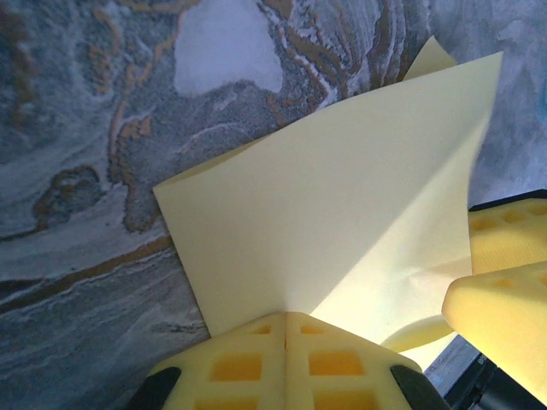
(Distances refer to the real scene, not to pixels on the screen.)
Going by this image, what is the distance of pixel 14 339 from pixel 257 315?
0.048 metres

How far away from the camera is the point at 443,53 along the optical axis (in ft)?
0.315

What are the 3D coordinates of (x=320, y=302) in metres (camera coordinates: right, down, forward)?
(0.012, 0.028, 0.095)

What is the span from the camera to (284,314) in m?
0.086

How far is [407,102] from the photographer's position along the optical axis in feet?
0.288

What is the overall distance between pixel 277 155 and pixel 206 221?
2.0cm

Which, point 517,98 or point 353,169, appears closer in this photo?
point 353,169

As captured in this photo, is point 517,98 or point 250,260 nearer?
point 250,260

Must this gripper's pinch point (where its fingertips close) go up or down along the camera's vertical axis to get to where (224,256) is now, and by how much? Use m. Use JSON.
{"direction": "up", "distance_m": 0.025}

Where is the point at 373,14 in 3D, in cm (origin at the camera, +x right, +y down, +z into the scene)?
(2.1, -4.2, 7.3)

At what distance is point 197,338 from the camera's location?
0.244ft

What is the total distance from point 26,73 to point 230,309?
0.186 ft

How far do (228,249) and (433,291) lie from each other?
9.9 cm

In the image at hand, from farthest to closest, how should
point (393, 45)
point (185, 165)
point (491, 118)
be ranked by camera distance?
1. point (491, 118)
2. point (393, 45)
3. point (185, 165)

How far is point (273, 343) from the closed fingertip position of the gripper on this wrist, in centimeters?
2.1

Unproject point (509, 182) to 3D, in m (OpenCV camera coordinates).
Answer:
(0.137, -0.014, 0.196)

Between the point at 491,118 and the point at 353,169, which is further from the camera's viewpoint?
the point at 491,118

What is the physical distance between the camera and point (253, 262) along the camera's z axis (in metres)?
0.074

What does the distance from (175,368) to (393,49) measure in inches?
3.40

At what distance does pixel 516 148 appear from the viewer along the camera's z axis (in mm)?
180

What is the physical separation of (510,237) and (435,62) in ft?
0.237

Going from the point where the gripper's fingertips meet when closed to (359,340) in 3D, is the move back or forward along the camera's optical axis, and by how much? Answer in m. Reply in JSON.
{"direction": "back", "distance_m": 0.020}

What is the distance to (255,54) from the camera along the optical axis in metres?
0.058

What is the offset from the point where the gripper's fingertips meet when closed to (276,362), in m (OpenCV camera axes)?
(-0.002, -0.004, -0.028)

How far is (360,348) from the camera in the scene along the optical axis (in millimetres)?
69

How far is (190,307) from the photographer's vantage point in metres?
0.070

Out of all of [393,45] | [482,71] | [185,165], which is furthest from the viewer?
[482,71]
